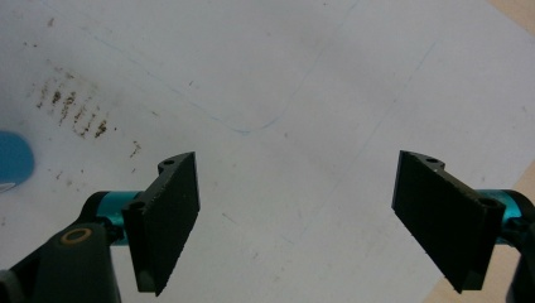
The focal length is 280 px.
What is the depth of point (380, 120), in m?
0.228
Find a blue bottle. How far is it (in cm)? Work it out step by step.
Pixel: (17, 162)
Edges: (17, 134), (17, 184)
Size in pixels = 184 - 134 = 50 px
Actual size ~ 4.2 cm
Depth = focal length * actual size / size in pixels = 280 * 4.2 / 50 = 23.5 cm
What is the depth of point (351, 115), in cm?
22.8
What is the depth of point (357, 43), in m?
0.224
